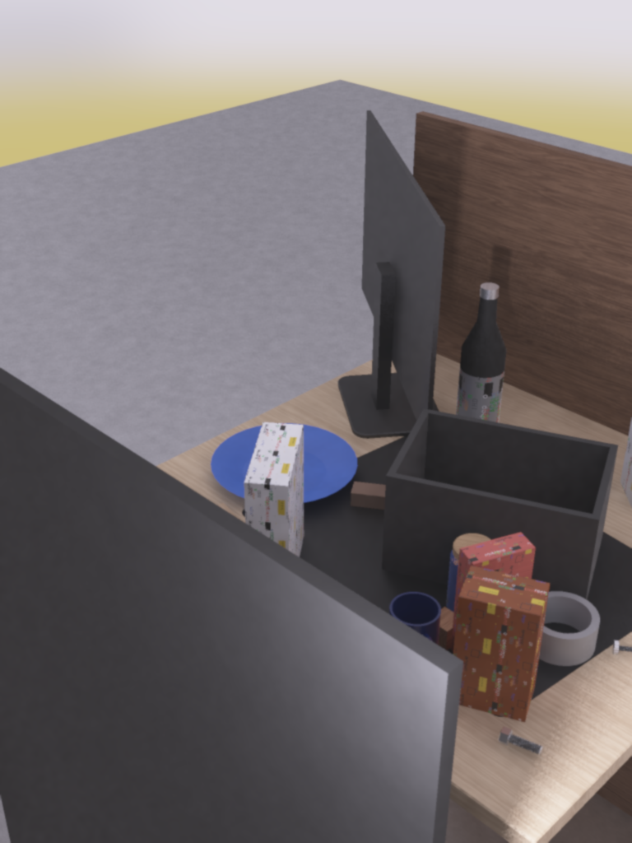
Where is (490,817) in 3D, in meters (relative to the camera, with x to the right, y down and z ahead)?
(0.203, 0.463, 1.286)

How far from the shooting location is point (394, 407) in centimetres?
204.6

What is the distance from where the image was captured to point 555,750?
135.9cm

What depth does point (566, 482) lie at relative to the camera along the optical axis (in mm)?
1691

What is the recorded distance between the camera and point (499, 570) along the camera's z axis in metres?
1.42

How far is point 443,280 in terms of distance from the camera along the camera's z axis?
2.16 m

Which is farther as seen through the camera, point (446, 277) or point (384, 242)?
point (446, 277)

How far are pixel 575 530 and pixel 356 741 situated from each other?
1.921 feet

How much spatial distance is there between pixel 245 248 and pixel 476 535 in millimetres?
3635

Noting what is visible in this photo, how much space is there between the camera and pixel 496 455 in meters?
1.71

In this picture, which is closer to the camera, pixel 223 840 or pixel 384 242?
pixel 223 840

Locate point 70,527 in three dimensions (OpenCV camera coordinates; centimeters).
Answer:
(-29.3, 12.6, 131.2)

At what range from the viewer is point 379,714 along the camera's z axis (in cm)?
98.8

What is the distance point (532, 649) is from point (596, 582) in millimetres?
339

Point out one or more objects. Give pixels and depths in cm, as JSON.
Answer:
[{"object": "box", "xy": [499, 640], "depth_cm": 134.4}, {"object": "monitor", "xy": [398, 295], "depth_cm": 189.4}]

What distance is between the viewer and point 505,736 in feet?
4.45

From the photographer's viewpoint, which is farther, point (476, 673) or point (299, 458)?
point (299, 458)

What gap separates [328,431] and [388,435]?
11.1cm
